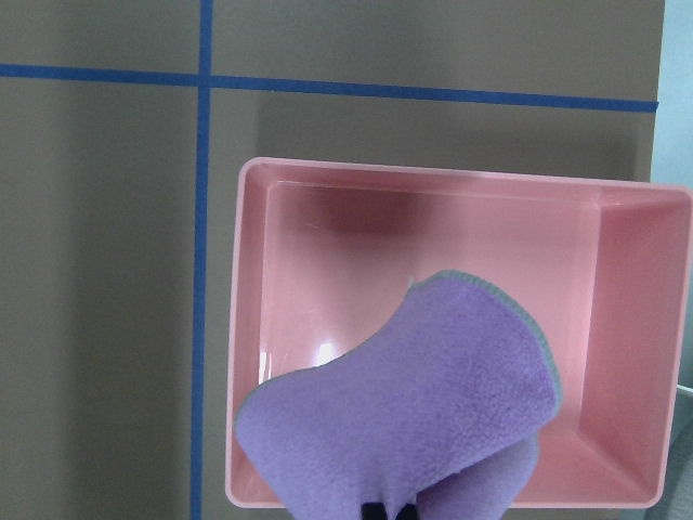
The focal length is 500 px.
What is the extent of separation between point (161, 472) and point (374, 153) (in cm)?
34.3

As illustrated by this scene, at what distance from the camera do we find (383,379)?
196 mm

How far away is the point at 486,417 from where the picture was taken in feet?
0.601

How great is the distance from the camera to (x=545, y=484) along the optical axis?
1.310ft

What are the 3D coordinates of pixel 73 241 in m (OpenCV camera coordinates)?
(-0.234, -0.015, 0.426)

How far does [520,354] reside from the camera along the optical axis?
0.194 metres

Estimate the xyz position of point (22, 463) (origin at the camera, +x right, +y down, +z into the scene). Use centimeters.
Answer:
(-28.9, 18.1, 44.1)

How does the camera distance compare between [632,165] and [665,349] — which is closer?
[665,349]

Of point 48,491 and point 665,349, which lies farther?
point 48,491

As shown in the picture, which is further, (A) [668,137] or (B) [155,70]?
(A) [668,137]

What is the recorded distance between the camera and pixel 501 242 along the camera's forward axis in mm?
449

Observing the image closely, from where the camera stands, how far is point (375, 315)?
0.446 meters

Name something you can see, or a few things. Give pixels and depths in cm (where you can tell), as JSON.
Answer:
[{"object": "pink bin", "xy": [325, 238], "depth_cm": 43.7}, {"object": "purple cloth", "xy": [413, 411]}]

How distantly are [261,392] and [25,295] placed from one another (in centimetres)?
32.1

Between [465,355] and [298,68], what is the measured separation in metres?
0.319

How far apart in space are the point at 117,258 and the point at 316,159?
19.1 cm

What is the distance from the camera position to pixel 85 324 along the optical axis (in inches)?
17.08

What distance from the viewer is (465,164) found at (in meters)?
0.444
